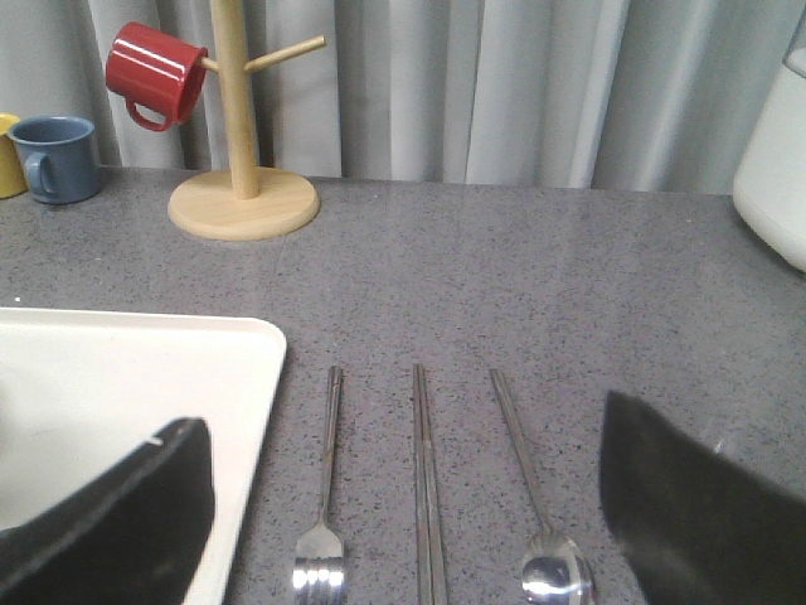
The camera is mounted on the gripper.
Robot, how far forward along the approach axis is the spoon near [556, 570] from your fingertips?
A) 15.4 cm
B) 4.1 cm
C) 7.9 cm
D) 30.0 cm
A) 15.4 cm
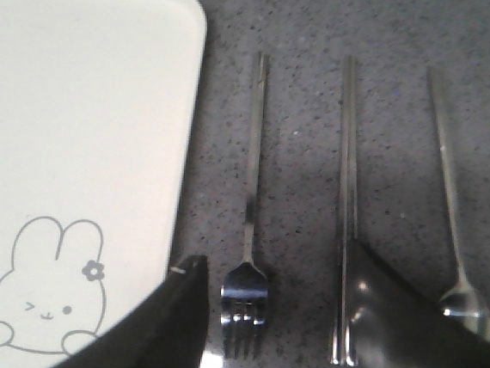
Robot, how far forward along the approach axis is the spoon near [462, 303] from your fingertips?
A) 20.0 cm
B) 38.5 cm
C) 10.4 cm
C) 10.4 cm
